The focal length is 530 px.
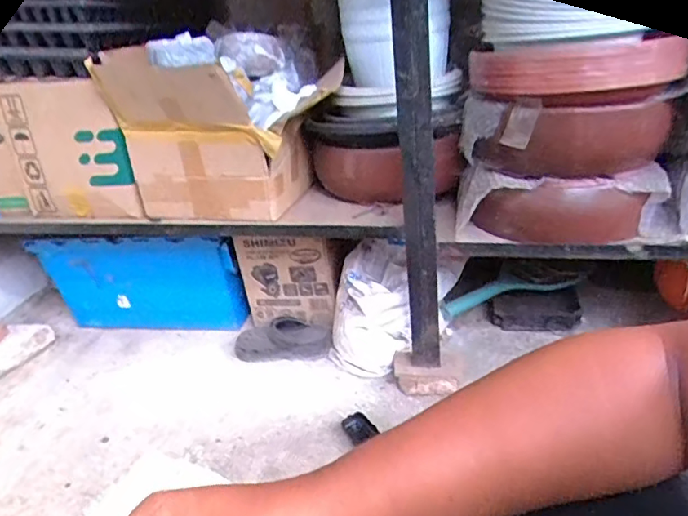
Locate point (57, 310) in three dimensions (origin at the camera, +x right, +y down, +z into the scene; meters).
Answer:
(-0.882, 0.162, 1.640)

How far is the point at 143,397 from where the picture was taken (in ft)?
4.034

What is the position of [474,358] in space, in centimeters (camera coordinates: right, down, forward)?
(28.4, 21.9, 115.6)

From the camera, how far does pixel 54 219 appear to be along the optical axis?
1202 millimetres

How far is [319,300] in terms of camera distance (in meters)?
1.296

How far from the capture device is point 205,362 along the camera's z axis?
129.5cm

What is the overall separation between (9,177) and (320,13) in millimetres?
825

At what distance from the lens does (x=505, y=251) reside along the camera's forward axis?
954mm

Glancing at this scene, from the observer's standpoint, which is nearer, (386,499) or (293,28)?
(386,499)

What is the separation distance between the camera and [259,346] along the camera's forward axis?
1.254m

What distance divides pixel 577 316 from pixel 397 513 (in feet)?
3.368

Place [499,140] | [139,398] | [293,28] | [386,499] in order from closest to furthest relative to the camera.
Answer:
1. [386,499]
2. [499,140]
3. [139,398]
4. [293,28]

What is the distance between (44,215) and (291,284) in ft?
1.912

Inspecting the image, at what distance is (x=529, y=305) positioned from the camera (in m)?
1.236

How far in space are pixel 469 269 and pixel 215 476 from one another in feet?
2.226

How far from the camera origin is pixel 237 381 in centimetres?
120.9

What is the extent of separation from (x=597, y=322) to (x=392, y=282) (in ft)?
1.528

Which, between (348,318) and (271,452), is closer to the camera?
(271,452)

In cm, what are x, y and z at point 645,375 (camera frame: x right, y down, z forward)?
(18.4, 7.2, 32.4)

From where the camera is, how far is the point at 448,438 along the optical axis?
1.042ft

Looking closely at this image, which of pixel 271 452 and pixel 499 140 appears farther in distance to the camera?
pixel 271 452

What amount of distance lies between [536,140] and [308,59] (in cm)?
70.8

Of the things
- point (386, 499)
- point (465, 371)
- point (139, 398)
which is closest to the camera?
point (386, 499)
